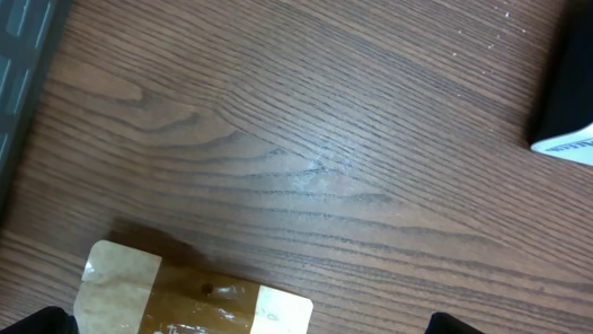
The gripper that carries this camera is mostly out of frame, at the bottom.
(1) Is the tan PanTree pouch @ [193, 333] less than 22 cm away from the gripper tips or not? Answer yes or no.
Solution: yes
